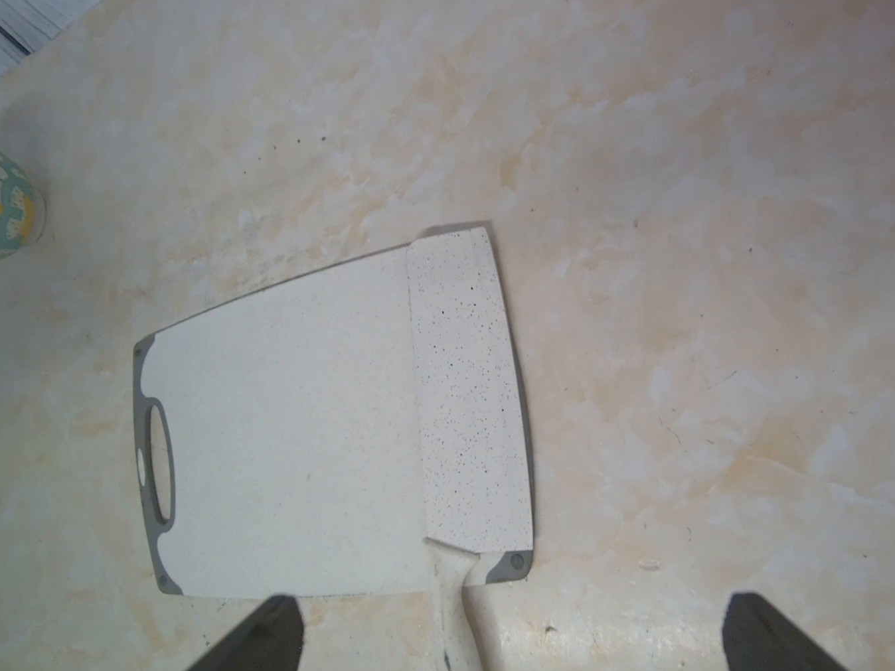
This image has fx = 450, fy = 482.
How far does the hand need to go straight ahead to be even with the knife at (471, 393)? Give it in inches.
Answer: 6.5 in
What left-right shift would put the TCP in line with the knife at (471, 393)? Give it in inches.
Answer: 1.1 in to the left
